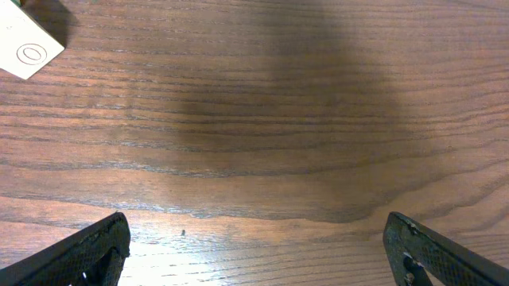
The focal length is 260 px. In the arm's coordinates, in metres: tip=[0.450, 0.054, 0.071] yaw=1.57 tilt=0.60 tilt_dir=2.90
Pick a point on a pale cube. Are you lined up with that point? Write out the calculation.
Pale cube: pixel (29, 48)
Spot straight below the gripper: (232, 211)
Gap right in the picture ≈ -0.122 m
Gap up in the picture ≈ 0.095 m
Picture right, in the arm's axes = (cos(yaw), sin(yaw)) = (cos(1.57), sin(1.57)) = (0.001, 1.000)
Picture up, in the arm's axes = (-sin(yaw), cos(yaw)) = (-1.000, 0.001)
Move = gap right × picture right + gap up × picture up = -0.122 × (0.001, 1.000) + 0.095 × (-1.000, 0.001) = (-0.095, -0.122) m
Target = tip + move = (0.450, 0.054) + (-0.095, -0.122) = (0.355, -0.068) m
Distance to move = √((-0.095)² + (-0.122)²) = 0.155 m
Lined up (within 0.02 m)? 0.155 ≥ 0.02, so no
